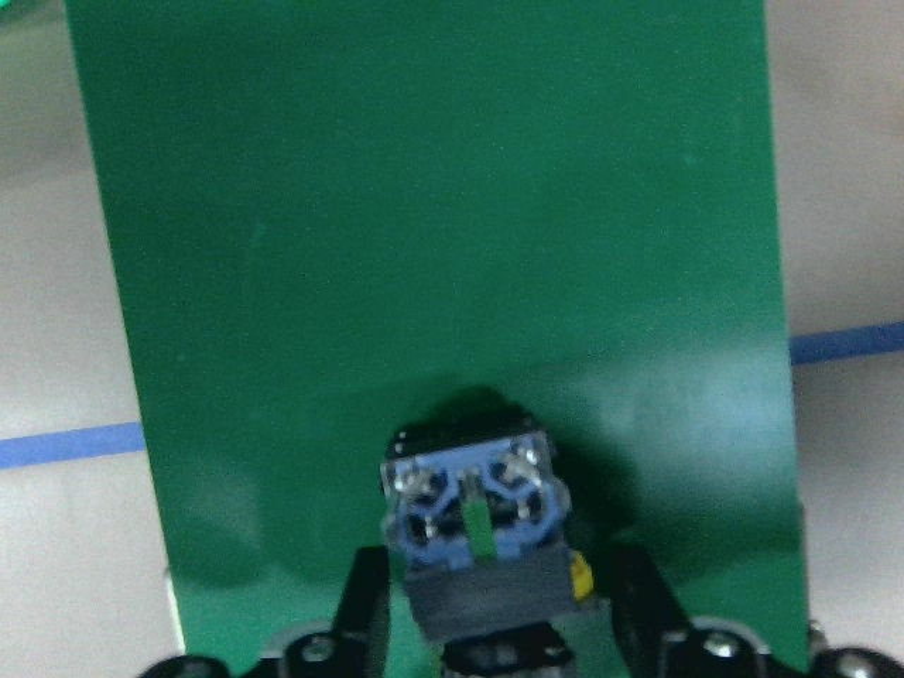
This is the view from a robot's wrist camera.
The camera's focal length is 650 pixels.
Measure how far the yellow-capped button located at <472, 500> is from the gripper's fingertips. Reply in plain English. Distance from the claw tips to the yellow-capped button located at <472, 500> is estimated at 0.041 m.
